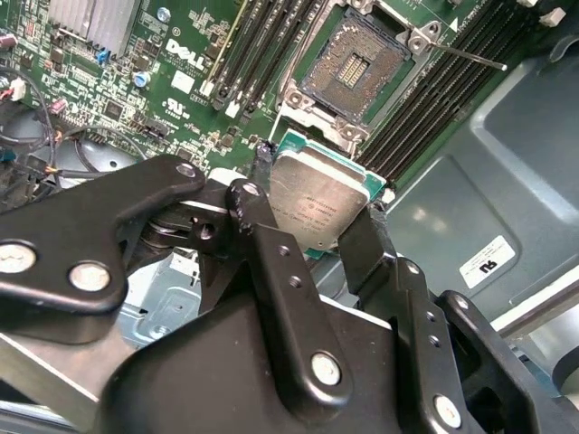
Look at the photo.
closest between the surface at (331, 295) and the surface at (345, 174) = The surface at (345, 174)
camera range to the cpu at (317, 203) = 0.15 meters
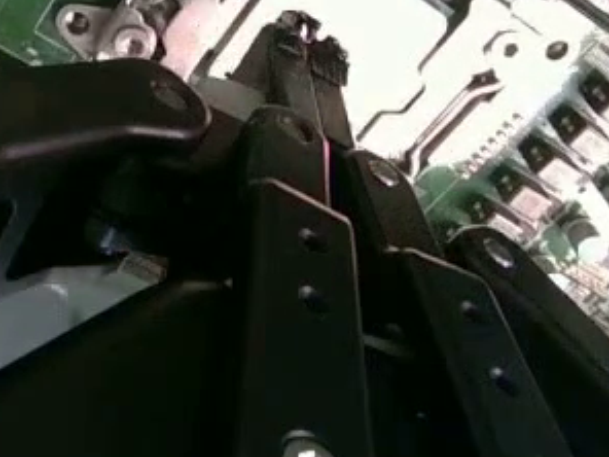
closest between the bright cpu at (369, 13) and the surface at (66, 383) = The surface at (66, 383)
camera range to the surface at (180, 375) = 0.08 meters
